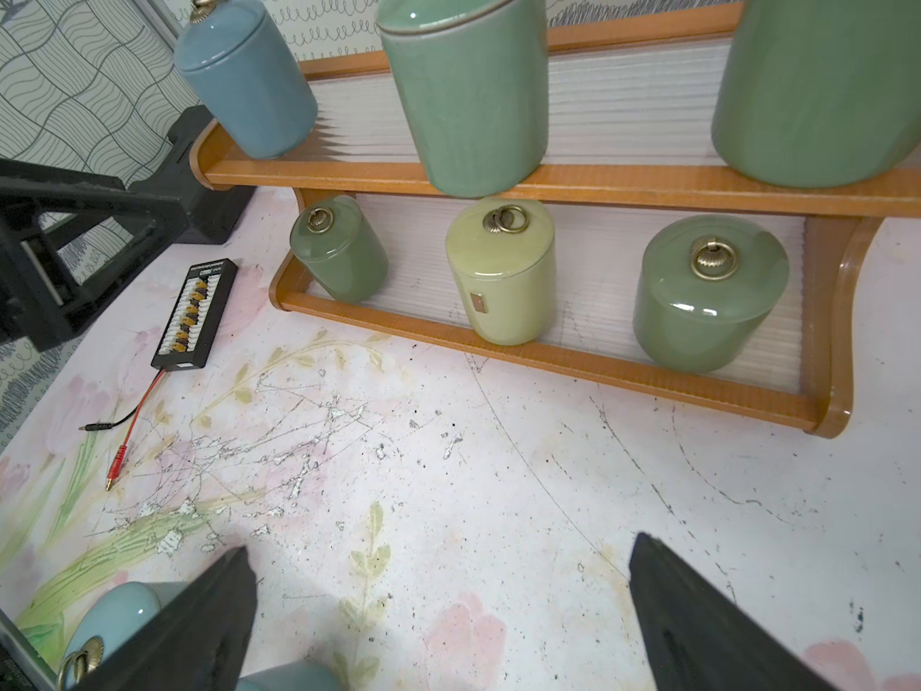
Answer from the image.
Starting from the middle of the photo, should the arm slide left or right to avoid the light blue tea canister located at 232,56?

right

If this photo were mirrored left to right, would the light blue tea canister located at 232,56 end up on the left half?

no

On a centred gripper, which side is a bumper pad against the black connector board located at 201,300 least needed, left or right?

right

After a quarter turn clockwise of the image, which of the light blue tea canister located at 232,56 or the sage green canister located at 334,241 lies closer to the left edge?

the sage green canister

